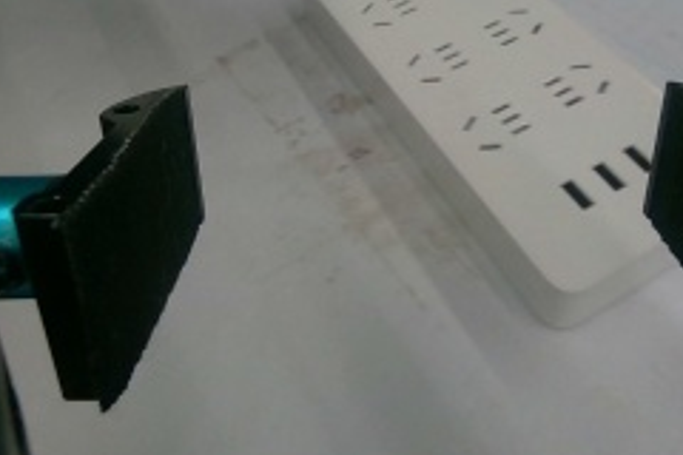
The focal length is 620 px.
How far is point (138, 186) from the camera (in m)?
0.09
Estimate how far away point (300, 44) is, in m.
0.32
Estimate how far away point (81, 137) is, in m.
0.30
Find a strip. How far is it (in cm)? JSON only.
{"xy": [499, 92], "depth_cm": 24.6}
